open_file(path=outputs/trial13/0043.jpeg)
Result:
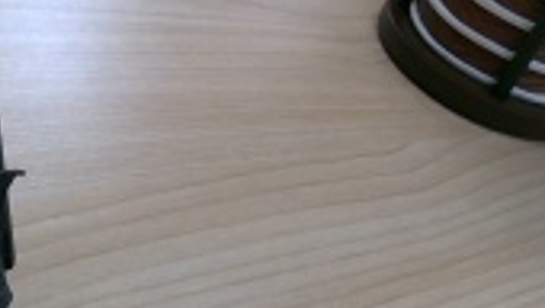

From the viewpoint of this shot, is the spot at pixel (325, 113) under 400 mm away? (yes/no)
yes
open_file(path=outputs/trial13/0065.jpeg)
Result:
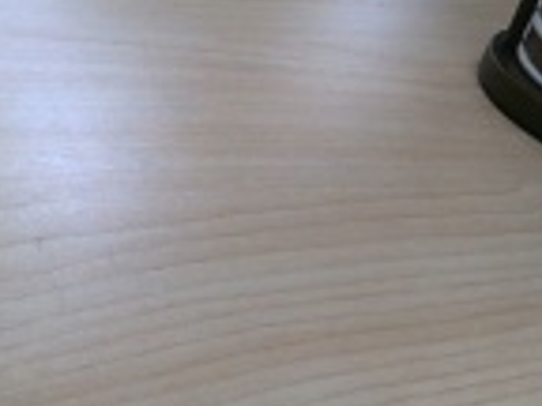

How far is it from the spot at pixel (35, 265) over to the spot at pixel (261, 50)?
154 mm
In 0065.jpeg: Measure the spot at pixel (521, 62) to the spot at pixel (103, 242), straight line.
199 mm
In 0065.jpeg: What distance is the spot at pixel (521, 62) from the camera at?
328 mm
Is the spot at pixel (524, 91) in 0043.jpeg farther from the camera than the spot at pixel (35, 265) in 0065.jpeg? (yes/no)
yes
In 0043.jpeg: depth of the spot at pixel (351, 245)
213 mm
